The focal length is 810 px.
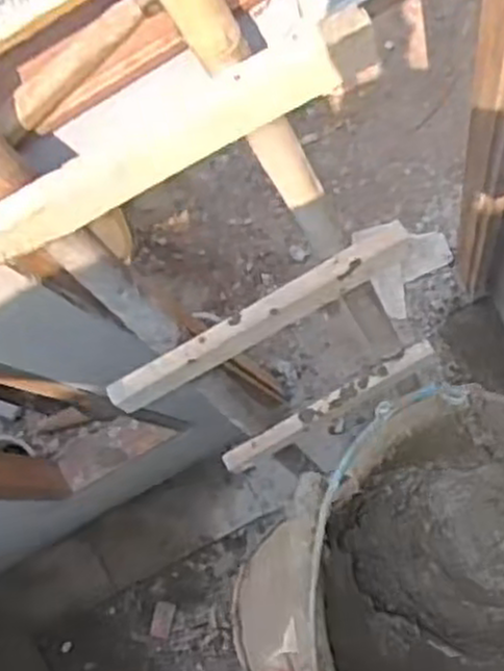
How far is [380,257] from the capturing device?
1332 mm

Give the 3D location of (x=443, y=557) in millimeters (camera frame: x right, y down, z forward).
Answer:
(154, 178, 616)

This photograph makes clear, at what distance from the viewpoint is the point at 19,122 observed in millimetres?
1008

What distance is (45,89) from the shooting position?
100.8 centimetres

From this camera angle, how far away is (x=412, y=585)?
2.033 ft

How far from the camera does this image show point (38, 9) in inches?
35.65

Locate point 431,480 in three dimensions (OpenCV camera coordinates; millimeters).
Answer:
(145, 117, 629)

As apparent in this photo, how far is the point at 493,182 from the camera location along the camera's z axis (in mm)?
2144

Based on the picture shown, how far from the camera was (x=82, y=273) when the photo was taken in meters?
1.15

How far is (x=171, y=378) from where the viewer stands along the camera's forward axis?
136.2 centimetres

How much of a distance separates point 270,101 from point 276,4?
19.1cm

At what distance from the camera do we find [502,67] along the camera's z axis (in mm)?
1608

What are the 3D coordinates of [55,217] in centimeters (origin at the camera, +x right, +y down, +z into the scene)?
(-21.8, -12.5, 100.3)
